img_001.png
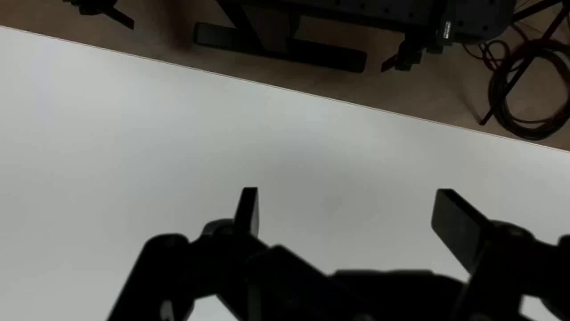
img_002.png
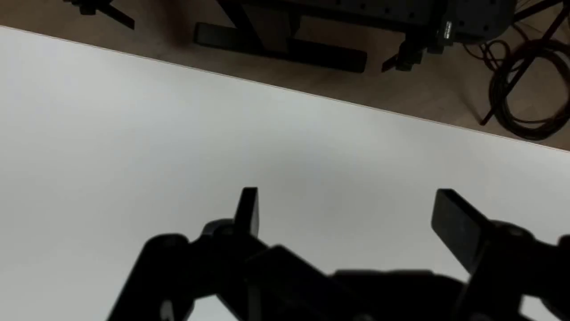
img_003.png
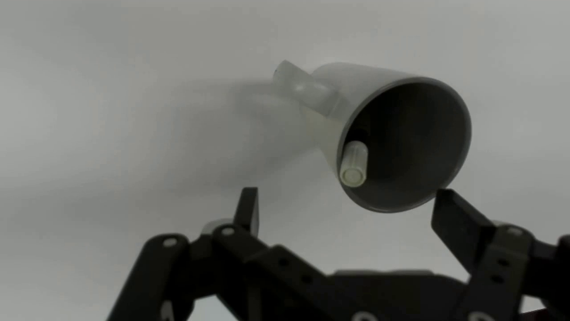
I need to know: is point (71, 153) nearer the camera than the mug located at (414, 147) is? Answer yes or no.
No.
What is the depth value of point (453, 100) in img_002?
The camera sees point (453, 100) in img_002 at a depth of 1.33 meters.
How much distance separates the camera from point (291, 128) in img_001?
The depth of point (291, 128) in img_001 is 0.47 meters.
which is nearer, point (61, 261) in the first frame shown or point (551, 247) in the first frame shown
Comparing point (61, 261) in the first frame shown and point (551, 247) in the first frame shown, the smaller distance from the camera belongs to point (551, 247) in the first frame shown.
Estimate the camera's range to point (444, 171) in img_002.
Seen from the camera, point (444, 171) in img_002 lies at a depth of 0.47 meters.
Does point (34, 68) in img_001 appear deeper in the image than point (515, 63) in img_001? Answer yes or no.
No.
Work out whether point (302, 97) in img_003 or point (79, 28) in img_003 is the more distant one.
Of point (302, 97) in img_003 and point (79, 28) in img_003, the one sitting further away is point (79, 28) in img_003.
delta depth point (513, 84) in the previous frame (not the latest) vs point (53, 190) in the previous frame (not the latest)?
Point (513, 84) in the previous frame (not the latest) is more remote from the camera than point (53, 190) in the previous frame (not the latest) by 0.75 meters.
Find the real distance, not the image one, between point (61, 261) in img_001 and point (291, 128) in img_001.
Going straight from point (61, 261) in img_001 to point (291, 128) in img_001 covers 0.41 meters.
